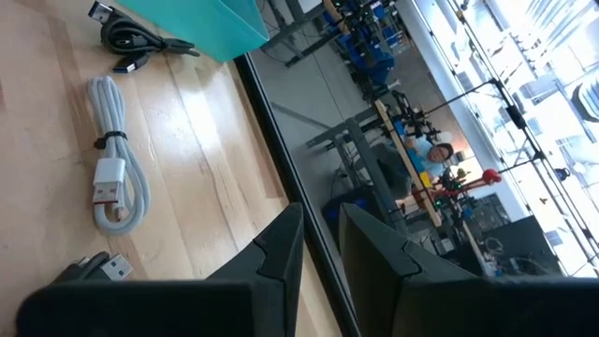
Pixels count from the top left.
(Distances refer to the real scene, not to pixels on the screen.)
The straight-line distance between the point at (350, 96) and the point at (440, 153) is 2.37 m.
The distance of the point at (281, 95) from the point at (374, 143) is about 1.03 m.
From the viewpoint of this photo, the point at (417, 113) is 2.97 m away.
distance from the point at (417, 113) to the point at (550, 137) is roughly 1.89 m
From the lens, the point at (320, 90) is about 4.25 m away.
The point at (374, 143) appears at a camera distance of 2.99 m.
